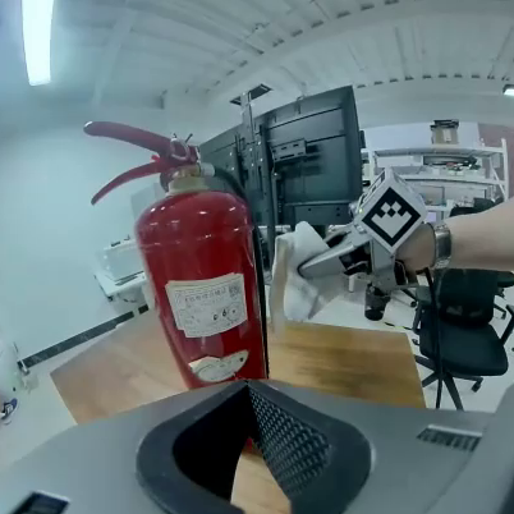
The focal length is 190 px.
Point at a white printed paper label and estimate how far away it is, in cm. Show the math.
Pixel: (210, 306)
Endpoints: (173, 311), (244, 302)
Size in the image = sqrt((244 - 173)**2 + (311 - 302)**2) = 72 px
Actual size ~ 6.9 cm
Distance from the camera = focal length * actual size / size in the image = 190 * 6.9 / 72 = 18.2 cm
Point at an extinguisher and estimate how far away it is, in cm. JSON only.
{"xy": [198, 238], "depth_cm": 15.5}
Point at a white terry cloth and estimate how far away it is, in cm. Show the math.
Pixel: (295, 299)
Endpoints: (275, 254), (317, 311)
Size in the image = sqrt((317 - 275)**2 + (311 - 254)**2) = 71 px
Actual size ~ 11.6 cm
Distance from the camera = focal length * actual size / size in the image = 190 * 11.6 / 71 = 31.0 cm
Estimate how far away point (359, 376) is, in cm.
37.6
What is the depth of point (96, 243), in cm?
180.8
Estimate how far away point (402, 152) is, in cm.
209.9
